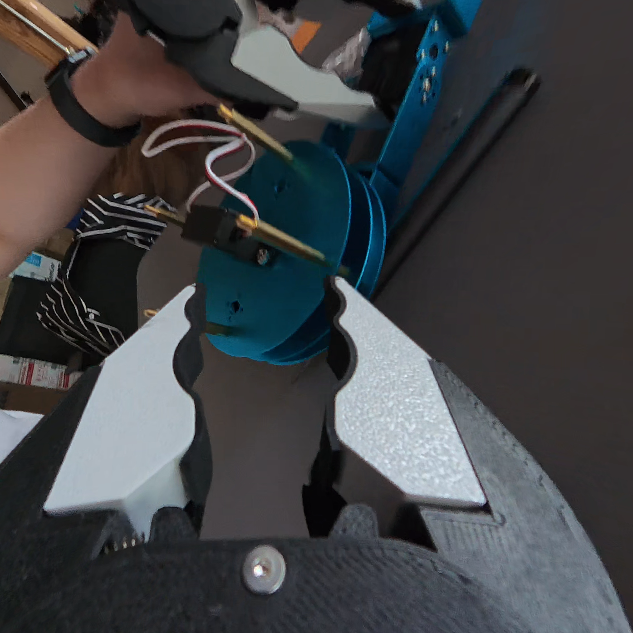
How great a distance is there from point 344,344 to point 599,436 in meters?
0.10

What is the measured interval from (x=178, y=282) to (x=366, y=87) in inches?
9.68

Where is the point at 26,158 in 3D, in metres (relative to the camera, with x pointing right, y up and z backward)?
(-0.233, 0.126, -0.264)

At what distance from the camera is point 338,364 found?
0.11 m

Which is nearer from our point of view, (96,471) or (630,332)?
(96,471)

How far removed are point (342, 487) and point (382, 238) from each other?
0.442 ft

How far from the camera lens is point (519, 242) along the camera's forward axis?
0.17 m

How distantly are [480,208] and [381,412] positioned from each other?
143mm

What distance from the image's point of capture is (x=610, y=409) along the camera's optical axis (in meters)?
0.14

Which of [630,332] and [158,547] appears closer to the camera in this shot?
[158,547]

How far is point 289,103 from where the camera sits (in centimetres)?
19.7

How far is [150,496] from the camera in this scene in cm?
6.2

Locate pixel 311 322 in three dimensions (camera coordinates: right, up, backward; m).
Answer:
(-0.004, -0.003, -0.169)

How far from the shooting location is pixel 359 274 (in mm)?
177

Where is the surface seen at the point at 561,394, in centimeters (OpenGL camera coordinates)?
(8.7, -2.8, -14.5)

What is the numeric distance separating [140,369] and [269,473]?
152 millimetres

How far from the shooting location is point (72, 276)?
3.486 feet

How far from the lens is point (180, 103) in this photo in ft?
0.75

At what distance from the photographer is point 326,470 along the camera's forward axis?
19.1cm

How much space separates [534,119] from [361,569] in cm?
20.7
